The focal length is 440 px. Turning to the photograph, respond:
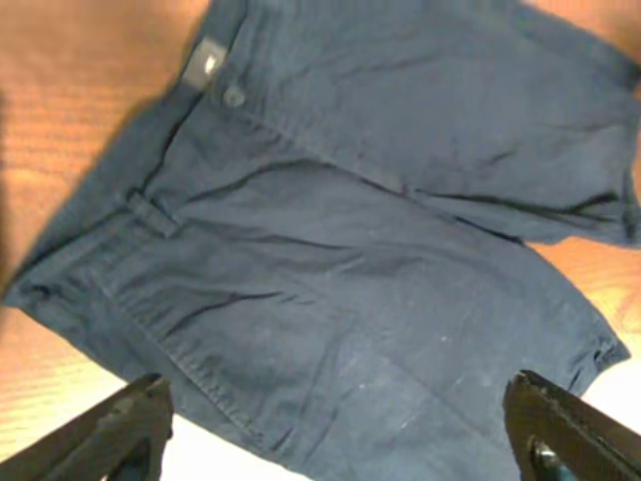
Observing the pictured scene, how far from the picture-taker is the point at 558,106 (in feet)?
1.577

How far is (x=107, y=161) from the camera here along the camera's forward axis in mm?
330

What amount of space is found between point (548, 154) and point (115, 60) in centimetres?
43.1

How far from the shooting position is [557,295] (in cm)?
45.0

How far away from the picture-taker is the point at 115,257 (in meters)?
0.325

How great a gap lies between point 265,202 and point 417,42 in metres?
0.229

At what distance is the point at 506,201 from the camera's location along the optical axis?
1.452 ft

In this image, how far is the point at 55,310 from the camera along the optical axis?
30.9 cm

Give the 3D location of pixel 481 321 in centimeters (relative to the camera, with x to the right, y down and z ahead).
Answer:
(15.7, 7.9, 41.7)

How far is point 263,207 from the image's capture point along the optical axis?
0.363 meters

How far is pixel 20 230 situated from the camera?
12.15 inches

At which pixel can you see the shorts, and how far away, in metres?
(350, 241), 0.383 metres

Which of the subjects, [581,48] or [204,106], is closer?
[204,106]

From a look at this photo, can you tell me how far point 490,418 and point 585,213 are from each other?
0.254m

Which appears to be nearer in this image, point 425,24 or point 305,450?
point 305,450

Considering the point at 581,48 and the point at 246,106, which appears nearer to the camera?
the point at 246,106

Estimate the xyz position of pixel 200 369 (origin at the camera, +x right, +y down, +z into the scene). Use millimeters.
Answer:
(-91, 98, 334)

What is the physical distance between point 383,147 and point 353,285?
132 mm
